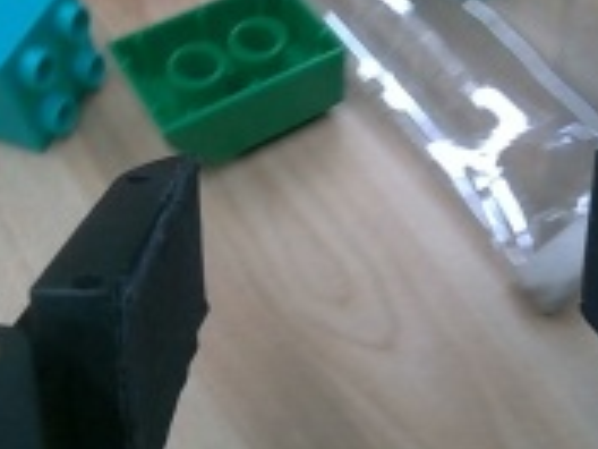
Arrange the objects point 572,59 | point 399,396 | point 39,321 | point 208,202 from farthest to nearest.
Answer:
point 572,59 > point 208,202 > point 399,396 > point 39,321

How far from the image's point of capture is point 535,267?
15.7 cm

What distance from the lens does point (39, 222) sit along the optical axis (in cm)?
17.6

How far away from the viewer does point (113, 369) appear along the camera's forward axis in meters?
0.07

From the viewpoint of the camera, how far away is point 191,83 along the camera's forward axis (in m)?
0.17

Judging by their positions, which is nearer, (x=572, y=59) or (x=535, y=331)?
(x=535, y=331)

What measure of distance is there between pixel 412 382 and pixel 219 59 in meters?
0.08

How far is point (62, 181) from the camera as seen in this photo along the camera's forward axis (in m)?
0.18

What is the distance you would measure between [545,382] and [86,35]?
131 mm

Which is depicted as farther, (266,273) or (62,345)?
(266,273)

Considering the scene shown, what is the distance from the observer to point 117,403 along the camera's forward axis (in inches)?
2.83

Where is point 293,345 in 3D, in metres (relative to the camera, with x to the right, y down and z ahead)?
(-0.001, 0.025, 0.160)

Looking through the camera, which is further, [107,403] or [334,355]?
[334,355]

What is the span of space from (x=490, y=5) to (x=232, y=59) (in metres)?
0.09

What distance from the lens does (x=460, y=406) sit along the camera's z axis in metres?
0.15

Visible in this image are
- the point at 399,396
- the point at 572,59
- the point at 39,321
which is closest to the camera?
the point at 39,321

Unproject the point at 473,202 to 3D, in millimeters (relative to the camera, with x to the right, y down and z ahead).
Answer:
(42, -5, 176)

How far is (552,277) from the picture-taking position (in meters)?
0.15

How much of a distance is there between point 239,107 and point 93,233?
0.09 m

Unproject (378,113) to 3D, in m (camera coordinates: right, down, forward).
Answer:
(0.021, -0.029, 0.191)

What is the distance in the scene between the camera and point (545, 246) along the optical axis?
0.16m

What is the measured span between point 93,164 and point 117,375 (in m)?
0.12
